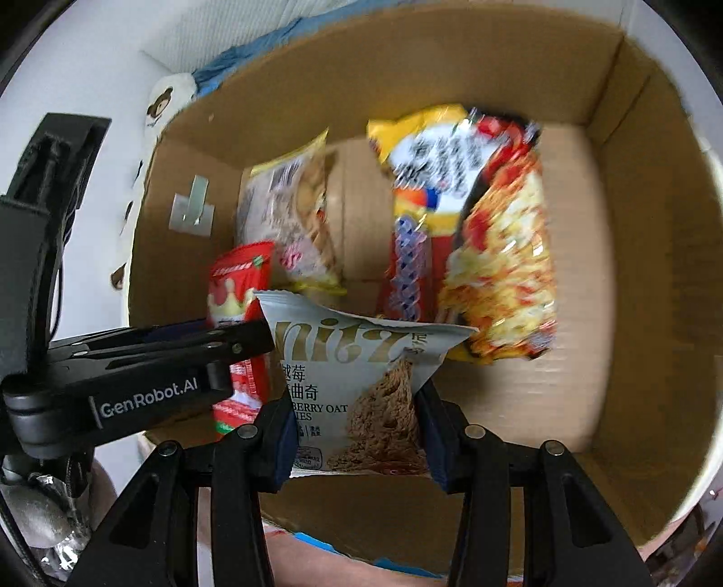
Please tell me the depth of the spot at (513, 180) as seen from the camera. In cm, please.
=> 10.2 cm
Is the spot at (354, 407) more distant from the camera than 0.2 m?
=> No
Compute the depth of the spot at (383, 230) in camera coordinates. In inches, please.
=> 6.3 in
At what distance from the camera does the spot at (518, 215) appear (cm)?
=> 10.1 cm
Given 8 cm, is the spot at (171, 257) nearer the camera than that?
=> No
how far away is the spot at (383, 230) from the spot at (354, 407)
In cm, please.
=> 11.2 cm
